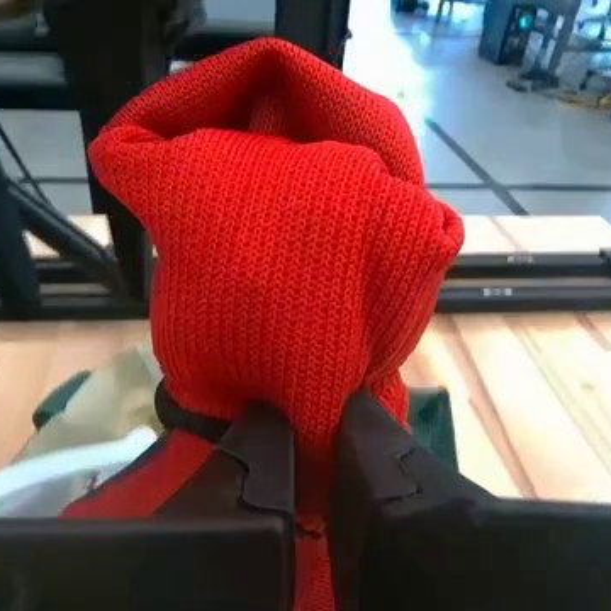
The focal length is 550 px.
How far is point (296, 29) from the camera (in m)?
0.353
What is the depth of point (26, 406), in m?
0.391
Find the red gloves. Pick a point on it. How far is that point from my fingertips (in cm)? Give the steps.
Where the fingertips would meet: at (296, 402), depth ≈ 10.9 cm
Red gloves: at (291, 365), depth ≈ 8.9 cm
Forward = object depth − fingertip depth = 8.9 − 10.9 = -2.0 cm
Right of the fingertips ≈ -0.3 cm
Down from the fingertips ≈ -0.9 cm
Total distance = √(forward² + right² + down²) = √((-2.0)² + (-0.3)² + (-0.9)²) = 2.2 cm
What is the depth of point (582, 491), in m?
0.356
